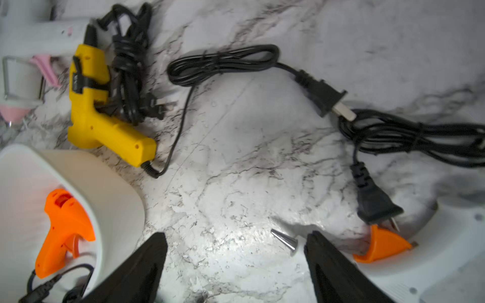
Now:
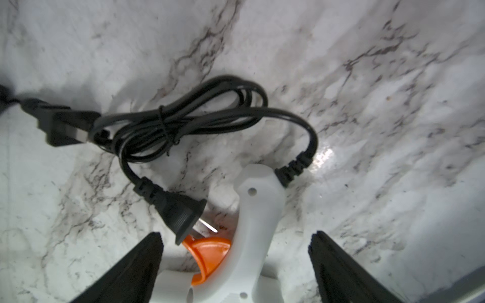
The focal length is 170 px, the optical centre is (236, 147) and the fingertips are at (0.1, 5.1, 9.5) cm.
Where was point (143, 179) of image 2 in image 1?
[362, 165]
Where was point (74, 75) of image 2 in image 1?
[334, 68]
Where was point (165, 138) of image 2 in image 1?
[393, 144]
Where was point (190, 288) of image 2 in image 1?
[354, 262]
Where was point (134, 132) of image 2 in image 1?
[382, 129]
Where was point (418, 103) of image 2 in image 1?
out of view
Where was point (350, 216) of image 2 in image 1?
out of view
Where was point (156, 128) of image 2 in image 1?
[400, 134]
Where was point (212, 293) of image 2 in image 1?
[382, 274]
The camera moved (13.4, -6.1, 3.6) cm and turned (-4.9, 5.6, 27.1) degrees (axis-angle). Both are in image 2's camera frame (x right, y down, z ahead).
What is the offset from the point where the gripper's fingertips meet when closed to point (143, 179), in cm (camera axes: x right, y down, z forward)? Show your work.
Match in image 1: (362, 165)
Lens distortion: small
With the camera's turn undone = (362, 165) rotated by (4.9, -5.6, -27.1) degrees = (331, 98)
Shift in x = 331 - 143 = 188 px
Pixels from centre = 331 - 236 = 95 px
Depth = (focal length * move right - pixels from centre * move ahead) / shift = (170 * 13.4 - 95 * 3.6) / 188 = (2278 - 342) / 188 = 1936 / 188 = 10.3 cm
Right of the camera = (x - centre x) * depth / focal length = (143 - 236) * 10.3 / 170 = -5.6 cm
Down from the camera = (y - centre y) * depth / focal length = (179 - 147) * 10.3 / 170 = 1.9 cm
Offset = (right, down, depth) - fingertips = (-5.6, 1.9, 10.3) - (0.1, 5.1, 9.5) = (-5.7, -3.2, 0.8) cm
Between the fingers? no
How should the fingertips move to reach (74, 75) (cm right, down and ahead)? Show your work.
Match in image 1: (334, 68)
Lens distortion: small
With the camera's turn undone = (334, 68) rotated by (4.9, -5.6, -27.1) degrees = (268, 20)
Shift in x = 268 - 74 = 194 px
Pixels from centre = 268 - 236 = 32 px
Depth = (focal length * move right - pixels from centre * move ahead) / shift = (170 * 13.4 - 32 * 3.6) / 194 = (2278 - 115.2) / 194 = 2162.8 / 194 = 11.1 cm
Right of the camera: about -10.6 cm
Down from the camera: about -4.4 cm
Offset = (right, down, depth) - fingertips = (-10.6, -4.4, 11.1) - (0.1, 5.1, 9.5) = (-10.7, -9.5, 1.6) cm
Between the fingers? no
